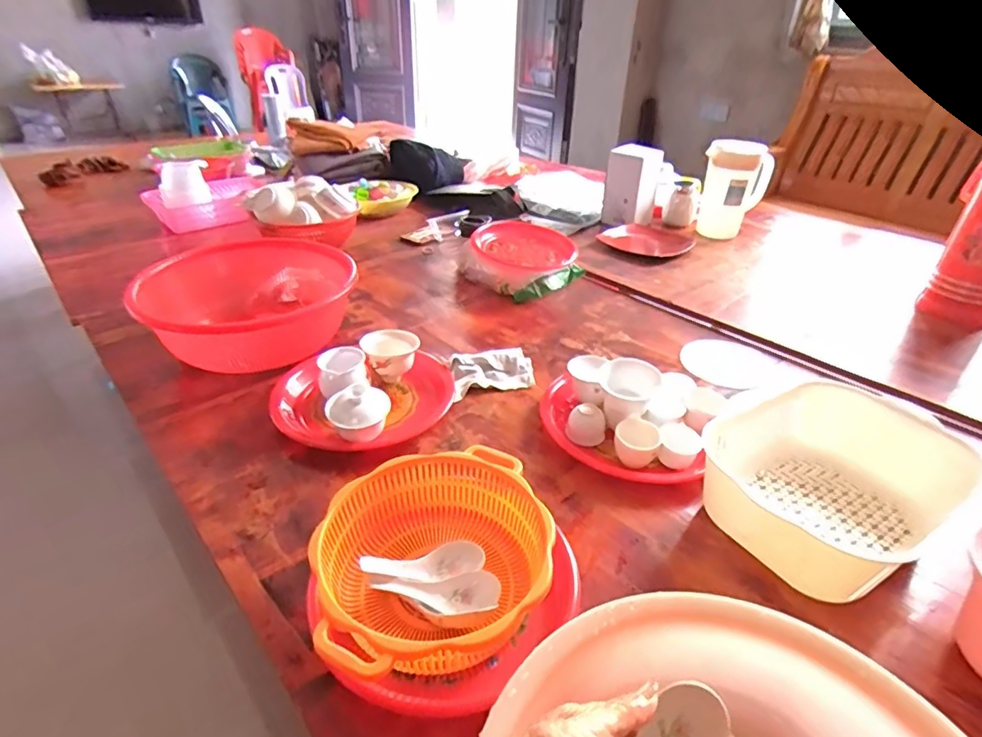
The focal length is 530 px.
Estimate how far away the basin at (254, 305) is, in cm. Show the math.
Endpoints: (124, 305), (358, 275)
Physical span ≈ 41.4 cm
Apparent span = √((358 - 124)² + (305 - 275)²) = 236 px
Depth = focal length × physical span / apparent span = 530 × 41.4 / 236 = 93.0 cm
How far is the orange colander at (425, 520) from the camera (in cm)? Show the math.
Endpoints: (308, 558), (552, 558)
Physical span ≈ 23.8 cm
Apparent span = 552 - 308 = 244 px
Depth = focal length × physical span / apparent span = 530 × 23.8 / 244 = 51.7 cm
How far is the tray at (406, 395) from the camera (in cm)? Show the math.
Endpoints: (268, 404), (453, 397)
Physical span ≈ 27.2 cm
Apparent span = √((453 - 268)² + (404 - 397)²) = 185 px
Depth = focal length × physical span / apparent span = 530 × 27.2 / 185 = 77.9 cm
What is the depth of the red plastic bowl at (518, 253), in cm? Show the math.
Endpoints: (466, 278), (558, 231)
Physical span ≈ 23.3 cm
Apparent span = √((558 - 466)² + (278 - 231)²) = 103 px
Depth = focal length × physical span / apparent span = 530 × 23.3 / 103 = 119.9 cm
